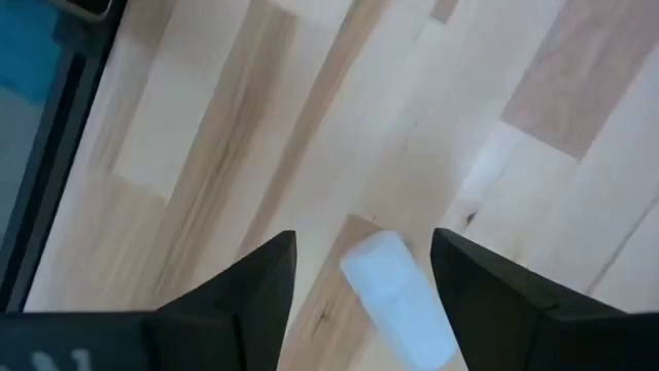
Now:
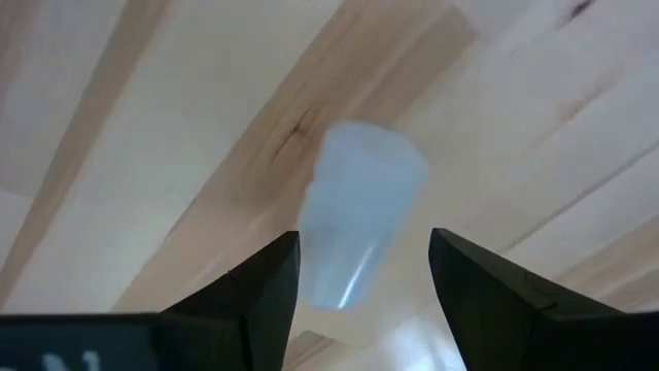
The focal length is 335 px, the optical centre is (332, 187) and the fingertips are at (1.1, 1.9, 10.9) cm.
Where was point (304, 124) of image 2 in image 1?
[327, 311]
